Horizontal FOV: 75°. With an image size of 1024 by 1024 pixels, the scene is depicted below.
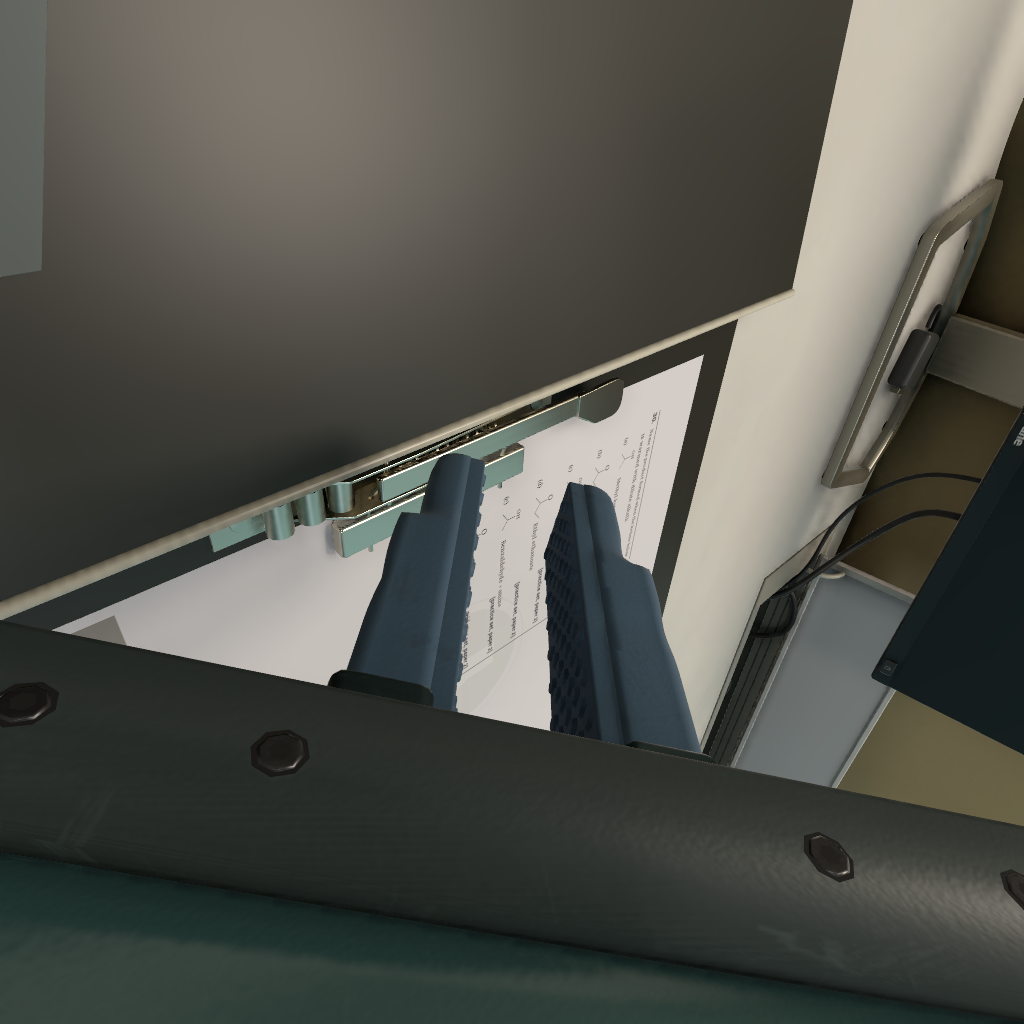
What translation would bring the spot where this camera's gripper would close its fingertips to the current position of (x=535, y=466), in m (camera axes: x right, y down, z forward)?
(0.008, -0.016, 0.093)

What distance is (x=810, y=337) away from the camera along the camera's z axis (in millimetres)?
373

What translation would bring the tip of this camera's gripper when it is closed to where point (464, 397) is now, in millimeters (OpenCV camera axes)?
(-13, -29, 22)

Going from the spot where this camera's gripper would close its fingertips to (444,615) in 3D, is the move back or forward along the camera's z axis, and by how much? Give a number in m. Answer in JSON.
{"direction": "back", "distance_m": 0.055}

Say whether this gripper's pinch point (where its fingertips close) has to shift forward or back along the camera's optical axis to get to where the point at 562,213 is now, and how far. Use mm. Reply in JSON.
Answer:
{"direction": "forward", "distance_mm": 20}

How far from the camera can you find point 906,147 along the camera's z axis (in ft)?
1.13

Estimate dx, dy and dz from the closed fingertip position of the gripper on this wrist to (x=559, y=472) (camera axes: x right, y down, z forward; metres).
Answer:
(0.017, -0.014, 0.105)

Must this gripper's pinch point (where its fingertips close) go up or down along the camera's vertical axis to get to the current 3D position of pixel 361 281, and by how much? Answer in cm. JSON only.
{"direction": "up", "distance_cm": 4.7}

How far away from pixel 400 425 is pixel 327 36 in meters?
0.08

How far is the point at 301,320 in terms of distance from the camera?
0.444 ft

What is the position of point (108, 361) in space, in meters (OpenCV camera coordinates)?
(-0.069, -0.026, 0.114)

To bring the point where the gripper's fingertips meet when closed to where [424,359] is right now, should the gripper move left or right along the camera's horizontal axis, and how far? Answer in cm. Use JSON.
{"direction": "left", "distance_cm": 2.2}

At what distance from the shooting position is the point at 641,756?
6.7 cm

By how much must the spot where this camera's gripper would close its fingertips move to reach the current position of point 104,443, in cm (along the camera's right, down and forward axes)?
(-7.3, -1.1, -3.4)

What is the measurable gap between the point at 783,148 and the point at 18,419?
0.24 meters

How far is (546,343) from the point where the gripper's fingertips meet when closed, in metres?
0.06

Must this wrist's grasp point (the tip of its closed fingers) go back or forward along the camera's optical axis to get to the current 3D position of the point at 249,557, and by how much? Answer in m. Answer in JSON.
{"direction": "forward", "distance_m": 0.022}

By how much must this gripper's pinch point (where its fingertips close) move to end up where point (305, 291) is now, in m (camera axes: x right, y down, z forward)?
(-0.042, -0.043, -0.019)

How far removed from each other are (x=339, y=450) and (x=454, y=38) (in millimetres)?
88

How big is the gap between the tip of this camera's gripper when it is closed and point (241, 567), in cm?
7.6
